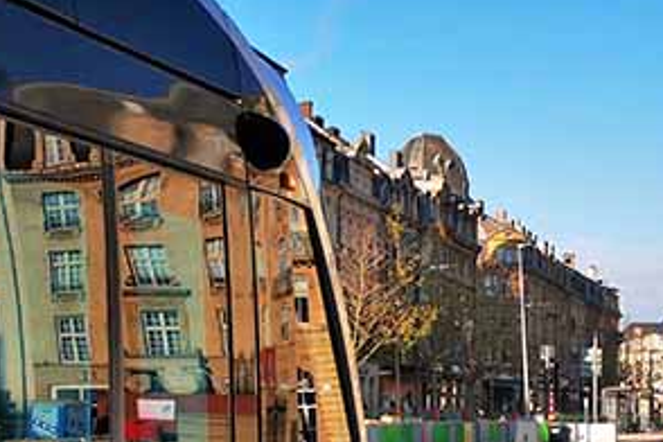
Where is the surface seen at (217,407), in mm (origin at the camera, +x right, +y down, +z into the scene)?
(-450, 734, 4558)

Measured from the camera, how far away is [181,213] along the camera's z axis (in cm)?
456

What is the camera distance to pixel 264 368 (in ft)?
16.3

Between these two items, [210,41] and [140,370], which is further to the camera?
[210,41]

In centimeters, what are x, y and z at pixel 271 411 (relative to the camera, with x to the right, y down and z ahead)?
(-26, 82, 499)

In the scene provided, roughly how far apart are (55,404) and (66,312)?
317 millimetres

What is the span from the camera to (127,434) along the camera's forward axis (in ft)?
13.2

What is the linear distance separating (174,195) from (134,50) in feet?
1.83

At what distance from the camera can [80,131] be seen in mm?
4003

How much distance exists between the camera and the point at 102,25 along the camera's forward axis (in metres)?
4.27

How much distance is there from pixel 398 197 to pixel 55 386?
236ft

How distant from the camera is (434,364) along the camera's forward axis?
74.8m

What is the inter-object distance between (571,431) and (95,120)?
5574 centimetres

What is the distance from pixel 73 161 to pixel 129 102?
421 millimetres

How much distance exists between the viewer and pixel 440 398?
7955 centimetres

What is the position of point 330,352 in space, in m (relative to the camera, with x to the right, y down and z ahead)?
(-0.01, 0.65, 5.72)

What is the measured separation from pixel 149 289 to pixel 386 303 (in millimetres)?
39711

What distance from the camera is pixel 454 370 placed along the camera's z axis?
7884 cm

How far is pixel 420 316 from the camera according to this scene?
153 ft
